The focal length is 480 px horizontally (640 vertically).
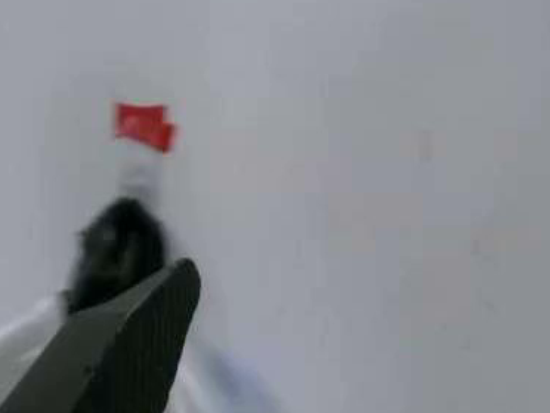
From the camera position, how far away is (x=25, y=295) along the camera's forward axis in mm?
474

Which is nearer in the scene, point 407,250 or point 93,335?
point 93,335

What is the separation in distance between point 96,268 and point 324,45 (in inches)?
9.55

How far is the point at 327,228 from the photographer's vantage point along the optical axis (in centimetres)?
42.3

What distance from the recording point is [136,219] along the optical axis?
431 mm

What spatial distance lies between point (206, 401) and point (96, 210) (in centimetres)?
18.5

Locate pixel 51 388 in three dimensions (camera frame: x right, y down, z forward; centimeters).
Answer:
(-3.6, 2.2, 8.1)

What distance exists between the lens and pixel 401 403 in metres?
0.388

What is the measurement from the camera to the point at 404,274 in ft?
1.322

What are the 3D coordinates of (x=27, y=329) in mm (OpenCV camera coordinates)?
(-200, 76, 420)

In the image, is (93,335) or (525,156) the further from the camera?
(525,156)

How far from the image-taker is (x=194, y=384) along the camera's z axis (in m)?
0.376

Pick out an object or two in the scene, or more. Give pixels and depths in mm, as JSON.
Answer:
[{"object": "red tape", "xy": [144, 125], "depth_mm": 474}]

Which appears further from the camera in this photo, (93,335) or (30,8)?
(30,8)

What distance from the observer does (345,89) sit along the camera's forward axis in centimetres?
43.7

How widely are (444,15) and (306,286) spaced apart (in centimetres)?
22.0

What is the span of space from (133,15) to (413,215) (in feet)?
0.980

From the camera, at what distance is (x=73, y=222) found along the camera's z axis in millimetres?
475
